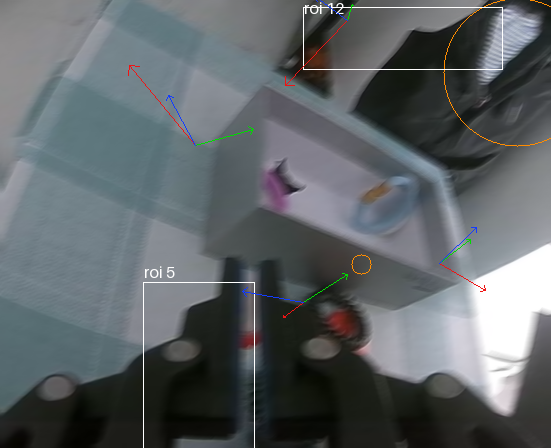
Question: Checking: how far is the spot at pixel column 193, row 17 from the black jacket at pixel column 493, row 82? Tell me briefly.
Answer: Roughly 87.2 cm in a straight line.

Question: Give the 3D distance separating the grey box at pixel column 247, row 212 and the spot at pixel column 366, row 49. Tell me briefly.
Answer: They're about 101.5 cm apart.

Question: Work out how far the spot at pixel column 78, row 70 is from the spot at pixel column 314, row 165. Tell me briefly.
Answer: approx 18.9 cm

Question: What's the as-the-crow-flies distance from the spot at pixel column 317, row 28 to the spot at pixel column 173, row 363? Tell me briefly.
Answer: Best guess: 107.6 cm.

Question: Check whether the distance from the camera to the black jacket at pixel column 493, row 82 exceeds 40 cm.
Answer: Yep

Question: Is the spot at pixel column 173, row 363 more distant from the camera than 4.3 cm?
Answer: Yep

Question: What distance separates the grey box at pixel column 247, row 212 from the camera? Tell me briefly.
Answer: It's roughly 20.2 cm from the lens.

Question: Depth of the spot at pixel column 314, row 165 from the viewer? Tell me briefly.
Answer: Roughly 30.8 cm.

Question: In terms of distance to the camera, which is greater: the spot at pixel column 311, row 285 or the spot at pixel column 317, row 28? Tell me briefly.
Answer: The spot at pixel column 317, row 28.

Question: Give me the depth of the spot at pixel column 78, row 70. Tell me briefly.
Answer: Looks like 22.9 cm.

